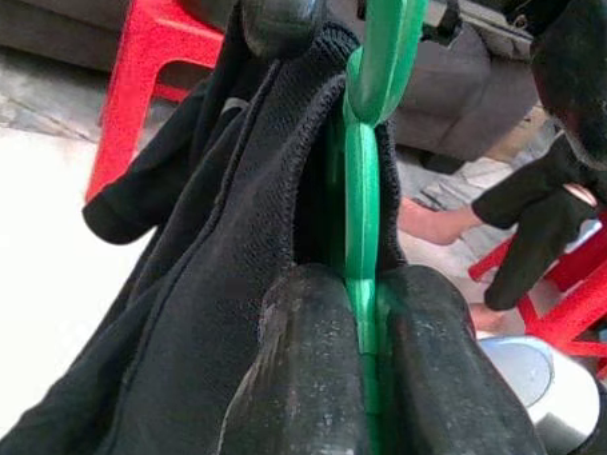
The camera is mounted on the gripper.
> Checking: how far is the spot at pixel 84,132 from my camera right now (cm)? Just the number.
119.8
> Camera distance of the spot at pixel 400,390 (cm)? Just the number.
6.3
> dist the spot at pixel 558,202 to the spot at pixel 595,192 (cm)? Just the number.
8.0
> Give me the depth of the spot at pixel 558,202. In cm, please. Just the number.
105.2
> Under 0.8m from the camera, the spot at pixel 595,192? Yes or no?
No.
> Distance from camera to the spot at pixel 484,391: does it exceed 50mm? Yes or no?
Yes.
